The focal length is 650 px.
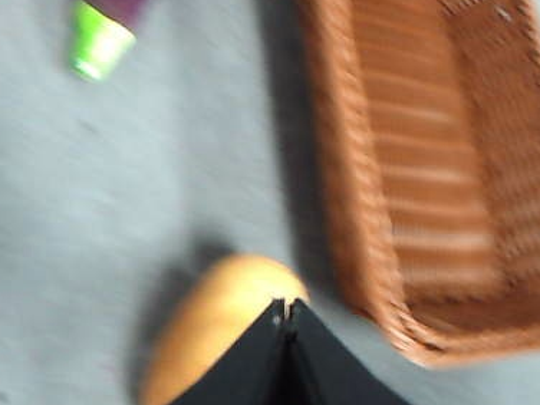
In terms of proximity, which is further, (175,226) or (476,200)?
(476,200)

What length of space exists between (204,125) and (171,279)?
0.286ft

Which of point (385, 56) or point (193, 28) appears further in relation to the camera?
point (385, 56)

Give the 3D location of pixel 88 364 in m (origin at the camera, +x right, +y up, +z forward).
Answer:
(-0.075, -0.067, 0.274)

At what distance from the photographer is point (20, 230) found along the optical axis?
27.7cm

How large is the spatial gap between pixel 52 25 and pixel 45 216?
98mm

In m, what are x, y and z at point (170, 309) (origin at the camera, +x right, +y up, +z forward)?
(-0.046, -0.049, 0.302)

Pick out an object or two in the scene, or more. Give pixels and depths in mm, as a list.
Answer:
- potato [211, 325]: 261 mm

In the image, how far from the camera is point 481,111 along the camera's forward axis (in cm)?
45.5

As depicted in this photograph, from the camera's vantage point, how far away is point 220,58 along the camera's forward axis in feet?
1.211

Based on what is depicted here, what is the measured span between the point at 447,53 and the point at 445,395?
0.245 metres

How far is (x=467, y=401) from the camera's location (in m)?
0.388

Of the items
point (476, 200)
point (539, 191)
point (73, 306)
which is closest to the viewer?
point (73, 306)

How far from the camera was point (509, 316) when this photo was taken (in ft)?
1.192

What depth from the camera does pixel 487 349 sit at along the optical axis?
317 millimetres

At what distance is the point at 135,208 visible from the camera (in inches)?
12.17

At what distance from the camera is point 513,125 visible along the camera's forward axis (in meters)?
0.433
